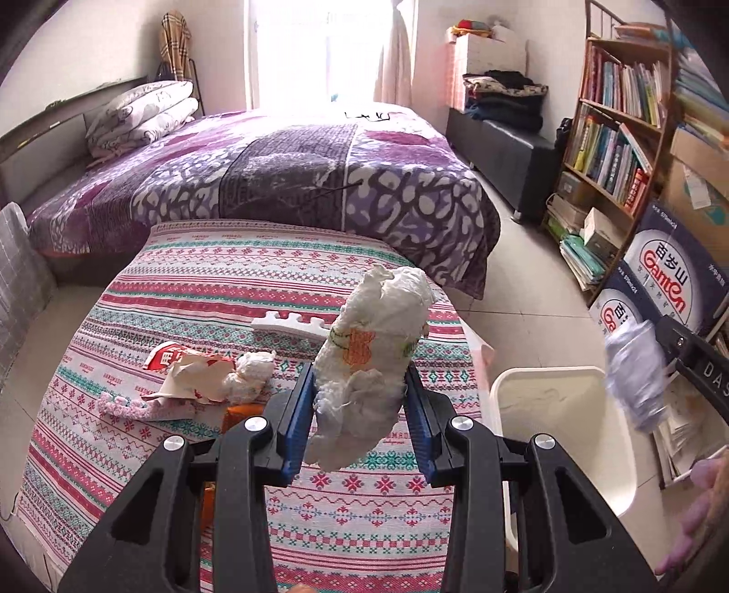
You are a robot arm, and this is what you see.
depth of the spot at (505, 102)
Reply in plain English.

The scene depth at the spot at (505, 102) is 47.3 inches.

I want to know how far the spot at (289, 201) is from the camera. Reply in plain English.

Relative to the camera, the spot at (289, 201) sits at a depth of 19.7 inches.

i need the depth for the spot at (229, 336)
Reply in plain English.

The scene depth at the spot at (229, 336) is 12.4 inches.

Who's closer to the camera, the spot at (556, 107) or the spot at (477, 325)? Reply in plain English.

Between the spot at (477, 325) and the spot at (556, 107), the nearer to the camera turns out to be the spot at (477, 325).

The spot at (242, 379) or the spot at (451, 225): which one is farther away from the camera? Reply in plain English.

Given the spot at (242, 379) and the spot at (451, 225), the farther one from the lens is the spot at (451, 225).

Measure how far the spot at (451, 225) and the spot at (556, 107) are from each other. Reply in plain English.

The distance of the spot at (451, 225) from the spot at (556, 107) is about 59.0 inches.

